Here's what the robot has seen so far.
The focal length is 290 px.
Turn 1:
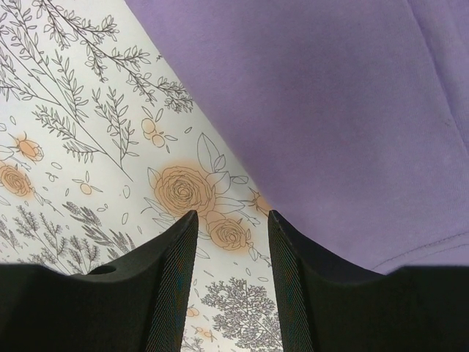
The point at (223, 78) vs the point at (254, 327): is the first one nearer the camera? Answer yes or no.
Yes
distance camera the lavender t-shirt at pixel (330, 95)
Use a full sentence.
The camera sees the lavender t-shirt at pixel (330, 95) at a depth of 141 millimetres.
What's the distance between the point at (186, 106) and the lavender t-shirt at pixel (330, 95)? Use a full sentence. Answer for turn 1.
The 3D distance between the point at (186, 106) and the lavender t-shirt at pixel (330, 95) comes to 76 millimetres.
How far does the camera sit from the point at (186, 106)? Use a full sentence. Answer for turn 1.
Along the camera's viewing axis, the point at (186, 106) is 160 millimetres out.
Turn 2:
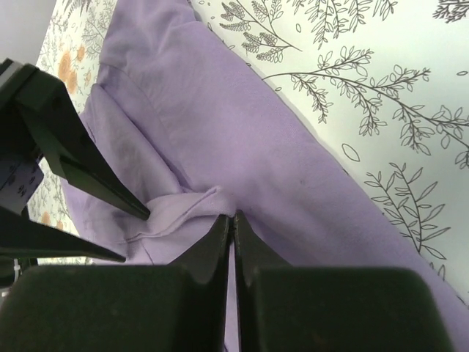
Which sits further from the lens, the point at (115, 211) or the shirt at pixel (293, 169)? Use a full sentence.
Seen from the camera, of the shirt at pixel (293, 169) and the point at (115, 211) the further one is the point at (115, 211).
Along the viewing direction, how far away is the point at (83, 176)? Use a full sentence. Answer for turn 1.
The distance from the camera to the point at (83, 176) is 203 millimetres.
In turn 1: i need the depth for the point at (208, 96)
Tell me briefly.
The point at (208, 96) sits 155 millimetres from the camera.
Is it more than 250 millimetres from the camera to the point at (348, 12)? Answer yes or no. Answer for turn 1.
No
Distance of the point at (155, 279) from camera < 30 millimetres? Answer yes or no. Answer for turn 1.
No
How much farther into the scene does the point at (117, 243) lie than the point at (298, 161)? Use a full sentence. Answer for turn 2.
Behind the point at (298, 161), at a greater camera distance, sits the point at (117, 243), by 84 millimetres.
